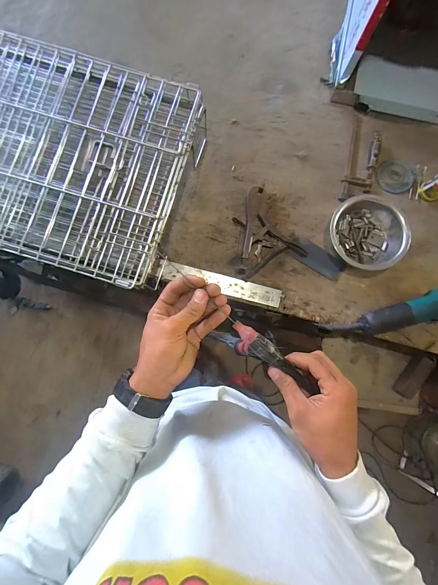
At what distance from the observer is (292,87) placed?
2.349ft

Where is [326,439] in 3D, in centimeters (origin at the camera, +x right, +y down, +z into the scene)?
(11.3, 15.4, 28.2)

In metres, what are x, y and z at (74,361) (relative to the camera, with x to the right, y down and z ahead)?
(-0.782, 0.372, 1.450)

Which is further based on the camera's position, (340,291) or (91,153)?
(340,291)

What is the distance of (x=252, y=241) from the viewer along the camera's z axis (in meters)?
0.68

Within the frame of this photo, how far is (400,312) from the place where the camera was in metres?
0.65

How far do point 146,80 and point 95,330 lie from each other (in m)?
1.24

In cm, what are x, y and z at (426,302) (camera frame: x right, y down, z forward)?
(48.3, 2.2, 62.5)

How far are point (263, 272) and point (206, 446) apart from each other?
0.46 m

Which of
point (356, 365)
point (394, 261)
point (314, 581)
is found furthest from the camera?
point (356, 365)

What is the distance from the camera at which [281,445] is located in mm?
299

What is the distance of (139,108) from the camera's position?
1.946 feet

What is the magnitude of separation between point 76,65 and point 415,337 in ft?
3.38

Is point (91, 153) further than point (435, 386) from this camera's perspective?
No

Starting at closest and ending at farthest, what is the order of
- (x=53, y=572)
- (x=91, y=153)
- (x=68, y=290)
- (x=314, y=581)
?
(x=314, y=581)
(x=53, y=572)
(x=91, y=153)
(x=68, y=290)

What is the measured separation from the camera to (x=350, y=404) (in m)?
0.29

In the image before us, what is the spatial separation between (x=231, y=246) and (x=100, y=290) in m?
1.05

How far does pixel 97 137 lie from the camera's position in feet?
1.88

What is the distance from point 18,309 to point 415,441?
2017 millimetres

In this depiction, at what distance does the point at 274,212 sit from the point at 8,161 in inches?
24.15

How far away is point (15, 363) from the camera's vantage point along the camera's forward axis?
133.6 cm

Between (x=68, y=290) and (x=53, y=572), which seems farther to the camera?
(x=68, y=290)

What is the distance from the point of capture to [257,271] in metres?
0.68
